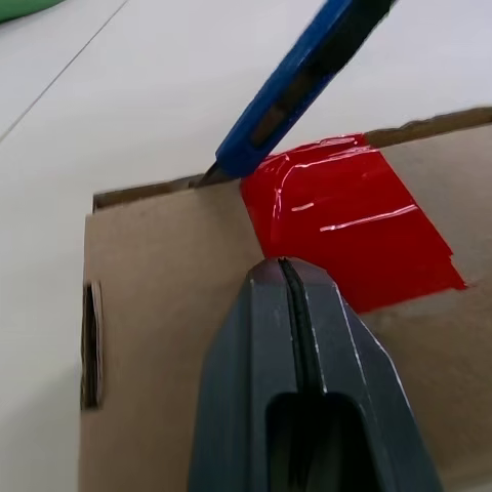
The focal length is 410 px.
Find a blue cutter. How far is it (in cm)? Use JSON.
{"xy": [343, 23], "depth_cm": 8.9}
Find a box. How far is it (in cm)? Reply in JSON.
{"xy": [485, 354], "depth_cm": 8.6}
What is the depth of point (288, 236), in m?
0.110
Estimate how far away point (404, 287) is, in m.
0.097
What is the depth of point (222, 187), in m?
0.127
